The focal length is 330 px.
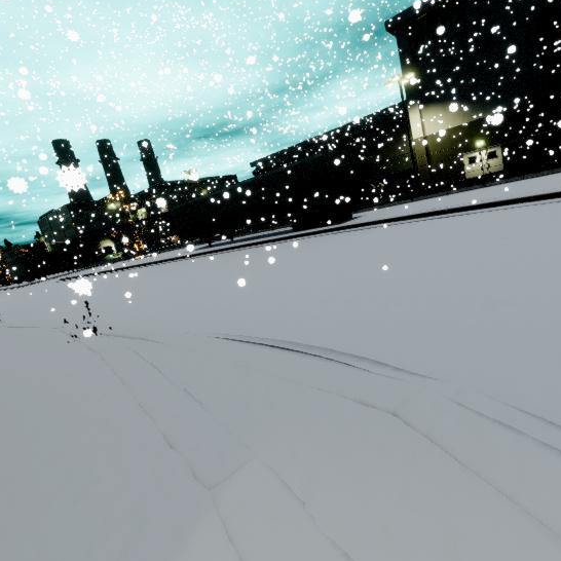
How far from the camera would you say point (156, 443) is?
2.39 meters

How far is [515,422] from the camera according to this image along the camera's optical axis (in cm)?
192

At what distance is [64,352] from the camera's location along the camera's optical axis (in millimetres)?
5589

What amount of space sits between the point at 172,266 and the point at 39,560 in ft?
63.6

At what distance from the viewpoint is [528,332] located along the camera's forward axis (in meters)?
2.96

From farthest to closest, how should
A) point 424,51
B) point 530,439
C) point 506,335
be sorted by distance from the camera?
1. point 424,51
2. point 506,335
3. point 530,439

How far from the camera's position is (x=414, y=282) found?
207 inches

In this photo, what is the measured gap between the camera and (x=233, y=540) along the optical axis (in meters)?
1.50

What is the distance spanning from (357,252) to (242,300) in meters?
3.87

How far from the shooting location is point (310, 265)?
357 inches

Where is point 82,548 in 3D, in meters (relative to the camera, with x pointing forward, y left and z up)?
(1.71, 0.97, -1.32)

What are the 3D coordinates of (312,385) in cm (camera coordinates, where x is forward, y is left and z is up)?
(253, -25, -80)

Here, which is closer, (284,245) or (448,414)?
(448,414)

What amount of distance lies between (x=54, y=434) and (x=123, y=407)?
0.55 meters

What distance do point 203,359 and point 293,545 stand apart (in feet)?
8.09

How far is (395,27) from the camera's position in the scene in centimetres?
2893

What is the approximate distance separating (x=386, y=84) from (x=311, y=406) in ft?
107

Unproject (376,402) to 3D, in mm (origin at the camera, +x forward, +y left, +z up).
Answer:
(2123, -624, -784)

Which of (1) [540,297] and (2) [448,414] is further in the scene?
(1) [540,297]

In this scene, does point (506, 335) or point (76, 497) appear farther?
point (506, 335)

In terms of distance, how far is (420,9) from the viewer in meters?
27.0

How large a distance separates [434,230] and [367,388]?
27.8ft

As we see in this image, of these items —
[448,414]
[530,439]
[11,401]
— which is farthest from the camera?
[11,401]
